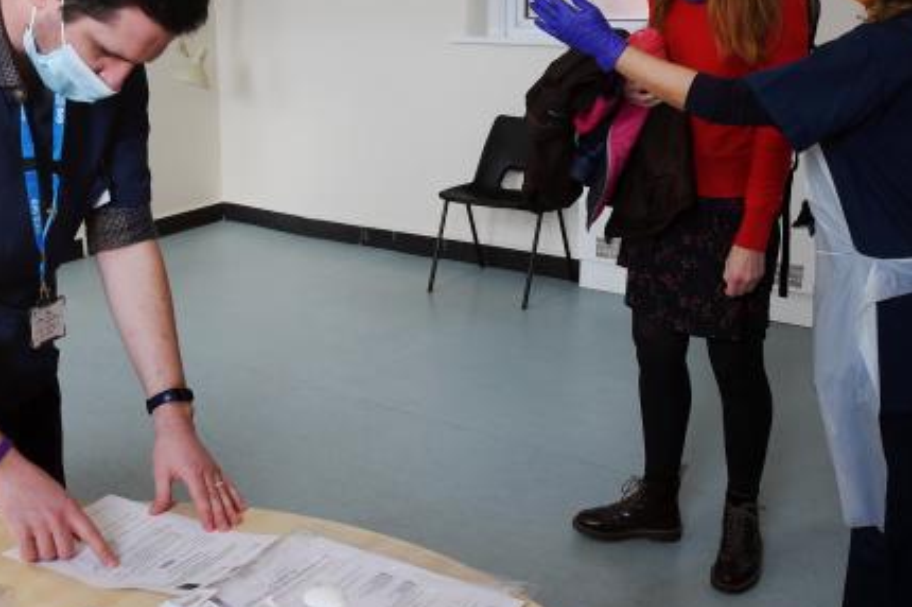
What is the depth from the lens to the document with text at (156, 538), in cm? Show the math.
Edges: (40, 565), (274, 538)
True span parallel to the image plane ≈ 27.4 cm
Span in the image = √((274 - 40)² + (565 - 538)²) = 236 px
Focal length ≈ 1190 px
Distance = focal length × true span / span in the image = 1190 × 27.4 / 236 = 138.2 cm
